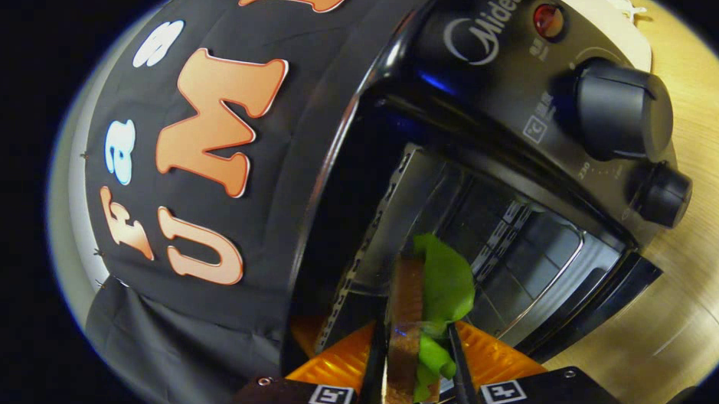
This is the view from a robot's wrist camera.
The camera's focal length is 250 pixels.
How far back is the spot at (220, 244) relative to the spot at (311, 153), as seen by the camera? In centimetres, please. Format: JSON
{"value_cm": 11}
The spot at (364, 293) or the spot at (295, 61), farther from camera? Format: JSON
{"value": "spot at (295, 61)"}
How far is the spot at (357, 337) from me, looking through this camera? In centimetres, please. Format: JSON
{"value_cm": 11}
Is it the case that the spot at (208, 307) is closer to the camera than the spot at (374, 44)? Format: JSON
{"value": false}
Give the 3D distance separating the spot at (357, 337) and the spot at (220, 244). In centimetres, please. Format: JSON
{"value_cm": 65}
